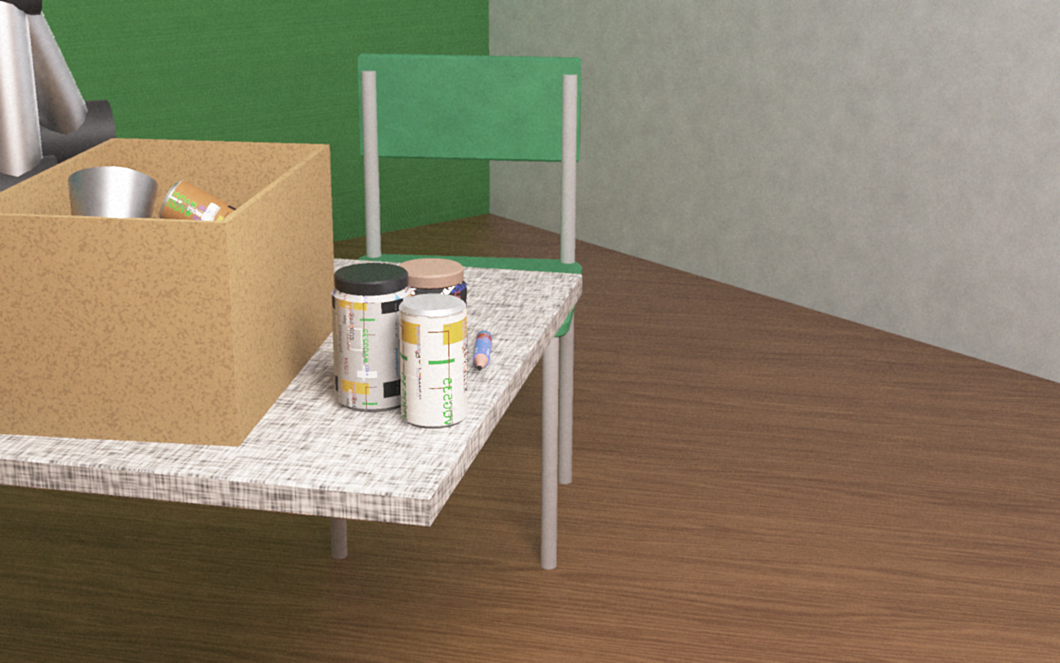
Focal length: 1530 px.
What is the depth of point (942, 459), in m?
3.212
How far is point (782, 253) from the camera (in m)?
4.280
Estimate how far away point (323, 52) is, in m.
4.724
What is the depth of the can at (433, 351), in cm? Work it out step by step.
Physical span ≈ 13.3 cm
Edges: (433, 293), (433, 428)
Span in the image = 428 − 293 = 135 px
Distance = focal length × physical span ÷ span in the image = 1530 × 13.3 ÷ 135 = 150.7 cm
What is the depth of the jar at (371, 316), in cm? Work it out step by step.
Physical span ≈ 15.1 cm
Edges: (371, 263), (371, 412)
Span in the image = 412 − 263 = 149 px
Distance = focal length × physical span ÷ span in the image = 1530 × 15.1 ÷ 149 = 155.1 cm
